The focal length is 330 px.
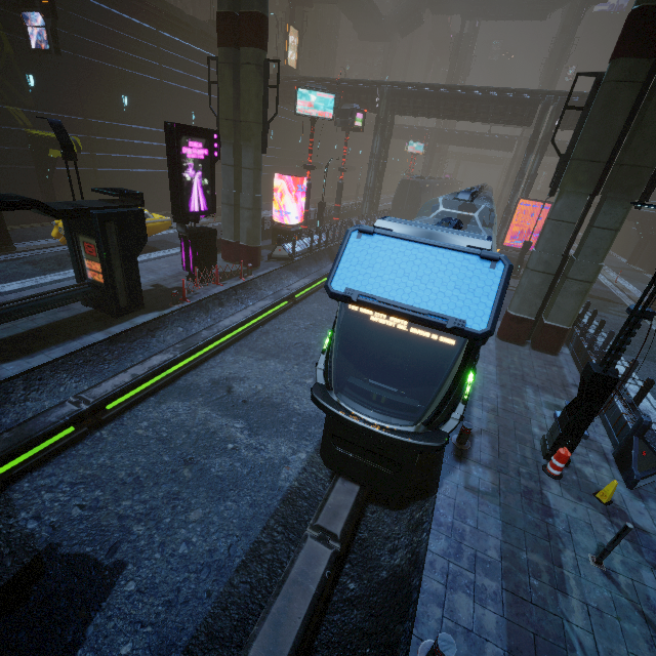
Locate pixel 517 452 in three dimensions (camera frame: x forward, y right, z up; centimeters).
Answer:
(788, 454, -299)

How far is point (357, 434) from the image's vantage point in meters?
6.32

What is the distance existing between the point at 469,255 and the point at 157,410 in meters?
8.69

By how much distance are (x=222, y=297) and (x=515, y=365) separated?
38.7 ft

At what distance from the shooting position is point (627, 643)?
15.6 feet

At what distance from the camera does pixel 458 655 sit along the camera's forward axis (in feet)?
14.4

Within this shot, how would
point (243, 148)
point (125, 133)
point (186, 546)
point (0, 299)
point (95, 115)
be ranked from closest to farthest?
point (186, 546), point (0, 299), point (243, 148), point (95, 115), point (125, 133)

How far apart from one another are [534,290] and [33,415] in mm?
15825

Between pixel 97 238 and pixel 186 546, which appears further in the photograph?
pixel 97 238

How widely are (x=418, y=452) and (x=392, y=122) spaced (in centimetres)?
3542

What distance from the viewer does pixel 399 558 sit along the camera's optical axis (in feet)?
19.5

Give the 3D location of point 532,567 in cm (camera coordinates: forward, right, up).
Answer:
(555, 346, -405)

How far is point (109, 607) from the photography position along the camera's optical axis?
5.23m

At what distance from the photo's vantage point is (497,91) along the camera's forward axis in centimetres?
2673

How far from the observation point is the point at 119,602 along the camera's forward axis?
531cm

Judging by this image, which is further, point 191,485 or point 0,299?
point 0,299

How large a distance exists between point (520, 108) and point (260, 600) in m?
34.4

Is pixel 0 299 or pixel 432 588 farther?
pixel 0 299

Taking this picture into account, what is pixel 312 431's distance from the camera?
359 inches

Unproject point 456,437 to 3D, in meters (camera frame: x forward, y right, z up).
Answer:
(8.05, 3.16, -2.68)

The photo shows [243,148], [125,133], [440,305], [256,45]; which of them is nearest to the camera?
[440,305]

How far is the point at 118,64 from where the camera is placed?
21.0 meters

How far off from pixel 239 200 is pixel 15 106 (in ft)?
44.3
